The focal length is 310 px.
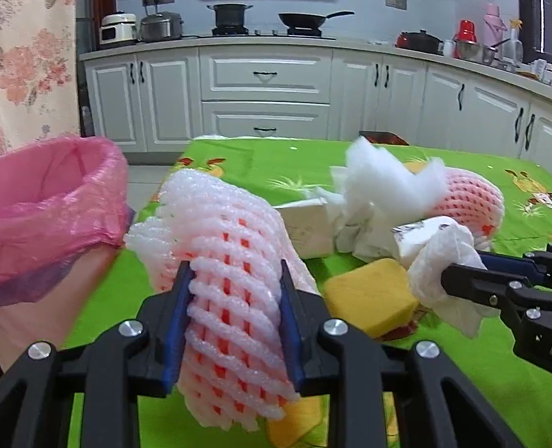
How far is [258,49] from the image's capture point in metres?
1.48

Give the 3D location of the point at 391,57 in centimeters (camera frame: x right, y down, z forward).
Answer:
(68.8, -90.9, 148.2)

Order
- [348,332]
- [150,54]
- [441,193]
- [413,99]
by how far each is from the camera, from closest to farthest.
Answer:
[348,332]
[441,193]
[150,54]
[413,99]

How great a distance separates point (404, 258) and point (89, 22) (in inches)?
97.49

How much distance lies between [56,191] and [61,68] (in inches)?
12.90

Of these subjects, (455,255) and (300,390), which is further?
(455,255)

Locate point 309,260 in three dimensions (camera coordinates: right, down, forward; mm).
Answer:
(30, 33, 278)

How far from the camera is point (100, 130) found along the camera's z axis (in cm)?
173.0

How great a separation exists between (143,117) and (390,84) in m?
1.49

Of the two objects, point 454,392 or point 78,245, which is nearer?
point 454,392

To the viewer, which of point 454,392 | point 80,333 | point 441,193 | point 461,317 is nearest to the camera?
point 454,392

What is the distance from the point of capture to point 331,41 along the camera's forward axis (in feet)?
4.71

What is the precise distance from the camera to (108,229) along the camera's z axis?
25.2cm

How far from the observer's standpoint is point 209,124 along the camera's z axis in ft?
5.64

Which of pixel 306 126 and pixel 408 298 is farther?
pixel 306 126

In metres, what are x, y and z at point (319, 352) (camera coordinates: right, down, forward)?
(0.013, 0.035, 0.079)

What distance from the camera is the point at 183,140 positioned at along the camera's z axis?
1777mm

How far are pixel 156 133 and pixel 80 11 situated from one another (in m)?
1.16

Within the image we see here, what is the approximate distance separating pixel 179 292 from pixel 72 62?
0.67m

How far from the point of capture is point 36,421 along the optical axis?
4.0cm

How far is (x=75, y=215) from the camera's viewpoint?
210 mm

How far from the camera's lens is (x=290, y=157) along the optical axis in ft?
1.55

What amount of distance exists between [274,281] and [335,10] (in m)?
2.28
